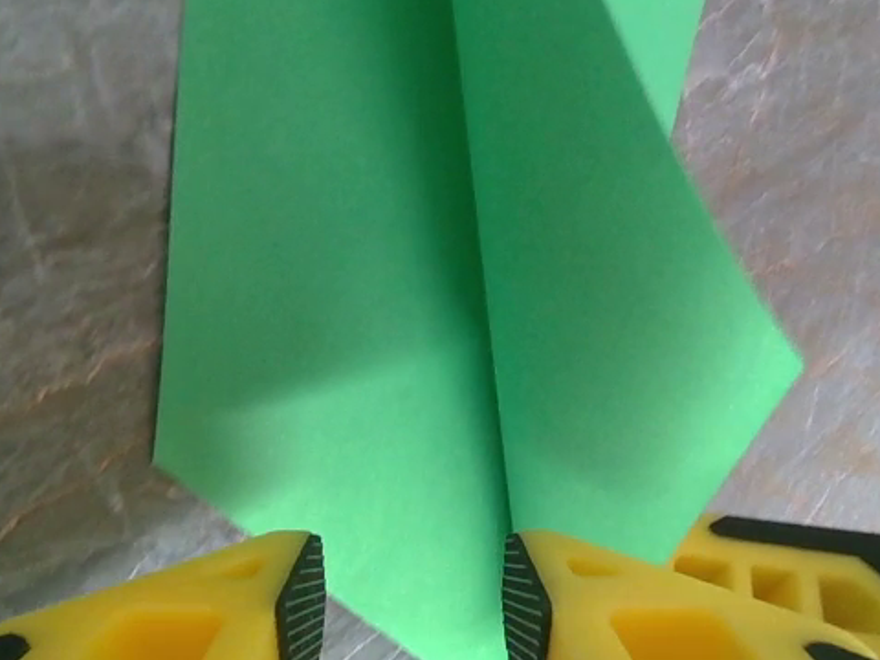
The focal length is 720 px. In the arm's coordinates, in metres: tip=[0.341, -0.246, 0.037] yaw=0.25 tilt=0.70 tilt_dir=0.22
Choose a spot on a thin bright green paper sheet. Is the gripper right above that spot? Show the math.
Thin bright green paper sheet: pixel (345, 325)
Spot straight below the gripper: (316, 473)
Gap right in the picture ~ 0.008 m
Gap up in the picture ~ 0.023 m
Picture right, in the arm's axes = (cos(yaw), sin(yaw)) = (cos(0.25), sin(0.25)) = (0.969, 0.247)
Picture up, in the arm's axes = (-sin(yaw), cos(yaw)) = (-0.247, 0.969)
Move = gap right * picture right + gap up * picture up = 0.008 * (0.969, 0.247) + 0.023 * (-0.247, 0.969) = (0.002, 0.024) m
New position = tip + move = (0.341, -0.246) + (0.002, 0.024) = (0.343, -0.222) m
Distance to move = sqrt(0.002**2 + 0.024**2) = 0.024 m
Lined up (within 0.02 m)? 0.024 >= 0.02, so no
